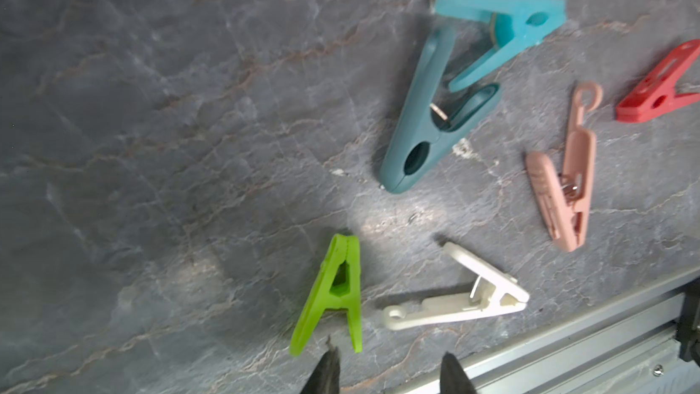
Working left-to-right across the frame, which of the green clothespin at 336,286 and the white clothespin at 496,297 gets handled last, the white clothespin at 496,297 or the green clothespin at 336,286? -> the white clothespin
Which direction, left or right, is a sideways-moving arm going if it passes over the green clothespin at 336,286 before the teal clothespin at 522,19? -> right
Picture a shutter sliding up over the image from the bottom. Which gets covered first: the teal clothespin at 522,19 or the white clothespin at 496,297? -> the white clothespin
